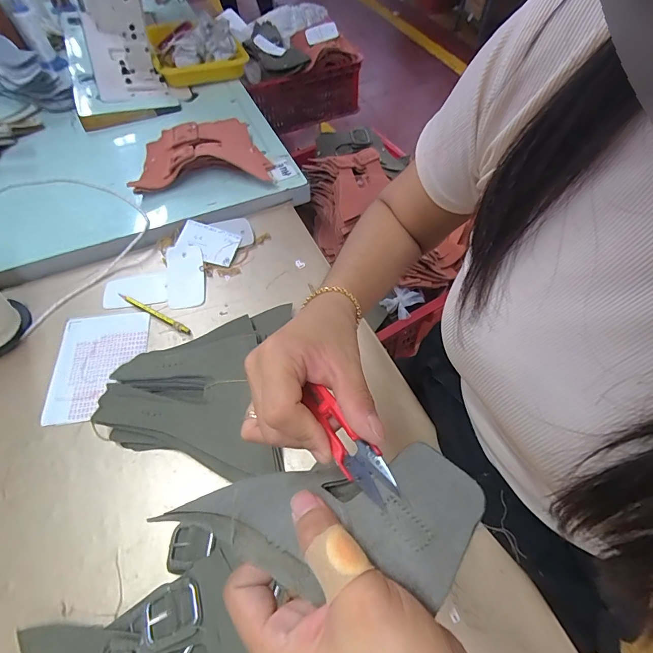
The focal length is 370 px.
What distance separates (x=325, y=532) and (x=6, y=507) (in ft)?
1.391

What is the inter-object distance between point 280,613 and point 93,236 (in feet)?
1.924

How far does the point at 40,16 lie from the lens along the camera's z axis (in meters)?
0.834

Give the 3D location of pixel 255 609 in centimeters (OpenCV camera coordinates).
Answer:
(-3.1, 12.3, 16.2)

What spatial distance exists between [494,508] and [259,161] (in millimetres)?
617

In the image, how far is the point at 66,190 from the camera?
2.065 ft

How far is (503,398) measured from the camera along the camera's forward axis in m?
0.257

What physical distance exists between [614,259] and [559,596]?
0.336 metres

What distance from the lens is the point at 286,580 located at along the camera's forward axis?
6.69 inches

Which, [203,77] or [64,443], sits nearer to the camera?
[64,443]

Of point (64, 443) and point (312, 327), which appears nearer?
point (312, 327)

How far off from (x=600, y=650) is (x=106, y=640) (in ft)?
1.663

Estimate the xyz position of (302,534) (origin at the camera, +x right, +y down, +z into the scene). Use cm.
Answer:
(-1.1, 9.4, 16.8)

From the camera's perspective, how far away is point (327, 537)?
16.1 cm

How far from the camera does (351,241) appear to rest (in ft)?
1.213

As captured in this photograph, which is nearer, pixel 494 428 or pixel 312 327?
pixel 312 327

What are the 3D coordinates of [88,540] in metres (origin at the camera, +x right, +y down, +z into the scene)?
(-0.244, 0.219, 0.382)

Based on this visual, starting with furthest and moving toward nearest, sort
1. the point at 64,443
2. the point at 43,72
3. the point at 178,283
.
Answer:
the point at 43,72
the point at 178,283
the point at 64,443

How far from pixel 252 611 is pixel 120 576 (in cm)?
29.3

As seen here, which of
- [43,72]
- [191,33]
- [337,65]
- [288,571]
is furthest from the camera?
[337,65]

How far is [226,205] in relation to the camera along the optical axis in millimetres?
610

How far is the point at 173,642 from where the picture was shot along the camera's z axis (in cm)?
31.1

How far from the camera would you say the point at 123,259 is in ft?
1.851
